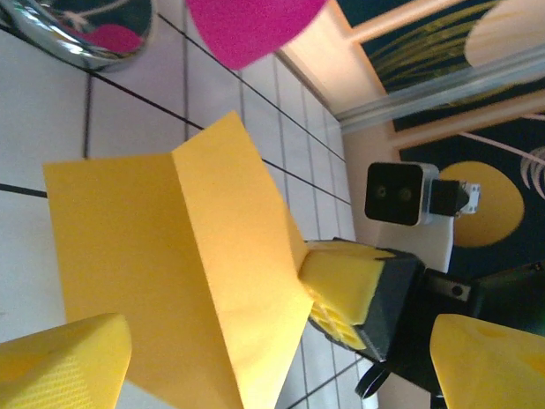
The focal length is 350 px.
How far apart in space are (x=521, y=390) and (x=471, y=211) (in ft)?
0.641

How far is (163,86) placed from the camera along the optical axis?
12.74 inches

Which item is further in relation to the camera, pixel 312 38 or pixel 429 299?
pixel 312 38

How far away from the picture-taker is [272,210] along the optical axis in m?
0.150

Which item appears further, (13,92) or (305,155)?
(305,155)

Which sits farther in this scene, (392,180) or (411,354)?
(392,180)

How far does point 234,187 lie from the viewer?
0.135 meters

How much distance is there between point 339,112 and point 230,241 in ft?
2.502

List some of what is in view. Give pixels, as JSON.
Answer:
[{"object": "sheet", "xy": [169, 255]}]

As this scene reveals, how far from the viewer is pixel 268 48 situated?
27.1cm

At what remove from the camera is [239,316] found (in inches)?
6.11

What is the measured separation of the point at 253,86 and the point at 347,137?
1.443 ft

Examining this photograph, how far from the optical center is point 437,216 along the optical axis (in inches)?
8.88

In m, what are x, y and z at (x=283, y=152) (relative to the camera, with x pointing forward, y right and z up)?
(0.517, 0.016, 0.078)

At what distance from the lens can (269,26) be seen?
0.249 metres

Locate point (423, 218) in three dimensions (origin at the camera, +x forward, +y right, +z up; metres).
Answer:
(0.223, 0.097, -0.009)

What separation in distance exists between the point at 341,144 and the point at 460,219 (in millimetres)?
295

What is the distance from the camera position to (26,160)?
8.20 inches
